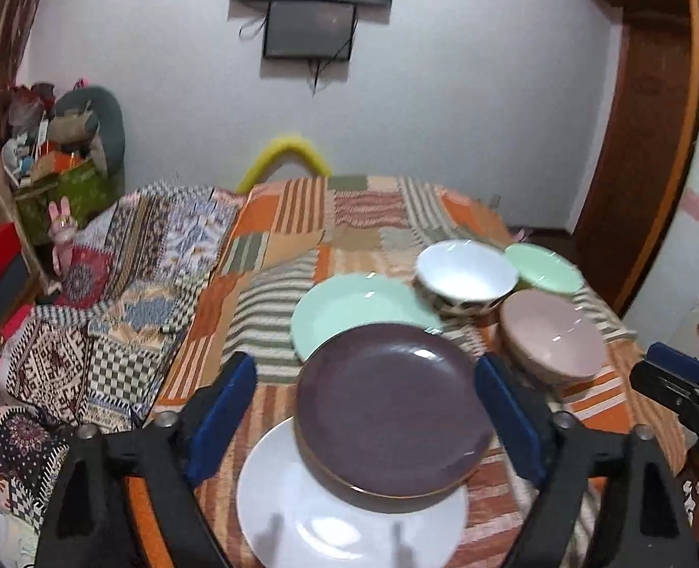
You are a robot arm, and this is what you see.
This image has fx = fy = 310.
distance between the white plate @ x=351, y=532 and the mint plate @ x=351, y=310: 276 mm.
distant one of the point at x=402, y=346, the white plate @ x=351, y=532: The point at x=402, y=346.
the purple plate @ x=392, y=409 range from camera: 276 mm.
